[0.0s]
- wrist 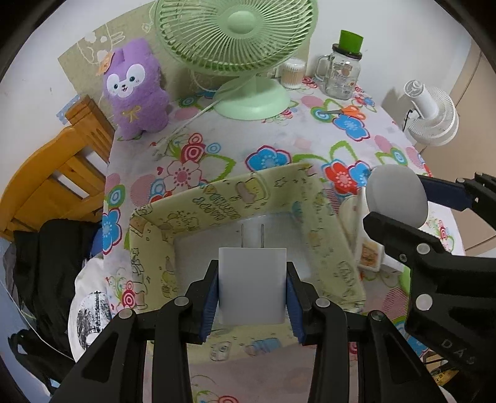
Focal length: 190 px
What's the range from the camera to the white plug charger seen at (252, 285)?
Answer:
10.0 centimetres
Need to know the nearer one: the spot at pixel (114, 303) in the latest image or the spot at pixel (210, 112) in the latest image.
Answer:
The spot at pixel (114, 303) in the latest image
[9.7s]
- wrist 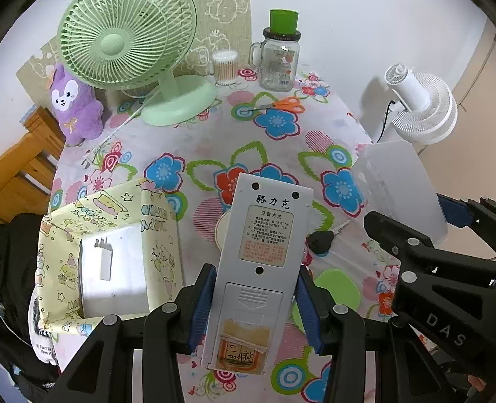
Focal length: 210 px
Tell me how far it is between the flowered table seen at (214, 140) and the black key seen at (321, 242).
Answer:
24.0 centimetres
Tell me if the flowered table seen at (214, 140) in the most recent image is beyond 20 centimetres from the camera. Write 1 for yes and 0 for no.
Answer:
1
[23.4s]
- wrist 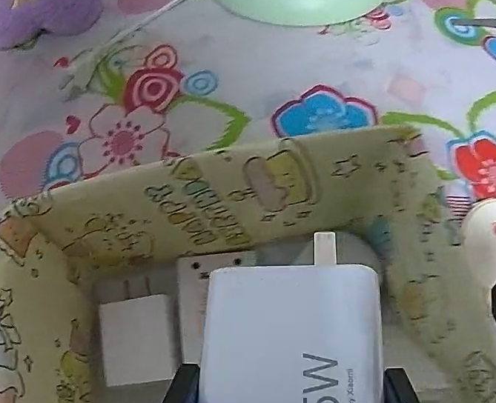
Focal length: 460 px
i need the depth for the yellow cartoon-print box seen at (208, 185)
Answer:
20.5 centimetres
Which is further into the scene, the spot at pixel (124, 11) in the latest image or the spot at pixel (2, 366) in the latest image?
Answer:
The spot at pixel (124, 11) in the latest image
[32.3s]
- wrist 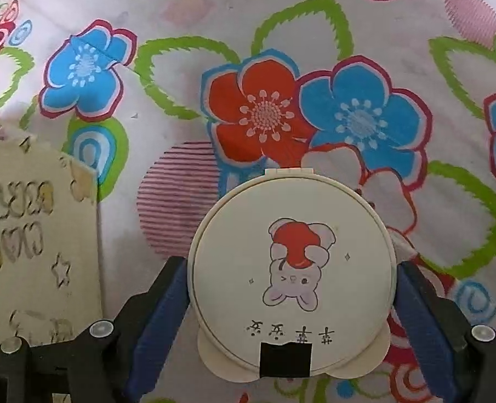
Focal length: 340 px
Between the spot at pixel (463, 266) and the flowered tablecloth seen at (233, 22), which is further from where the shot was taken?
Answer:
The flowered tablecloth seen at (233, 22)
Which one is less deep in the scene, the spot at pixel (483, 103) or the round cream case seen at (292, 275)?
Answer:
The round cream case seen at (292, 275)
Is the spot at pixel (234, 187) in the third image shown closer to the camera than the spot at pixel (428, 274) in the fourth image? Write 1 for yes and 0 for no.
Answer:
0
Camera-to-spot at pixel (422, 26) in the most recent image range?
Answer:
17.2 centimetres
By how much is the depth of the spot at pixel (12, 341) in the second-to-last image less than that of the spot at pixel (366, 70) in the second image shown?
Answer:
35.6 centimetres
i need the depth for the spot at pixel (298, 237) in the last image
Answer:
11.4 centimetres
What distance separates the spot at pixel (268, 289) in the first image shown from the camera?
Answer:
10.0 centimetres
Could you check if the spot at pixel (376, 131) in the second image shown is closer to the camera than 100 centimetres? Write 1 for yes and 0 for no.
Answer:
1
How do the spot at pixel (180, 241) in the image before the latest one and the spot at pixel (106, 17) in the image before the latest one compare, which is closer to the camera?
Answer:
The spot at pixel (180, 241) in the image before the latest one
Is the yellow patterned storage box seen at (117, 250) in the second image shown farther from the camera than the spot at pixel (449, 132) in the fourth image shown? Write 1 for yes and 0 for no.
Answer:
1
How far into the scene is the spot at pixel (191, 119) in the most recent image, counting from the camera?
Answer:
17.4 centimetres
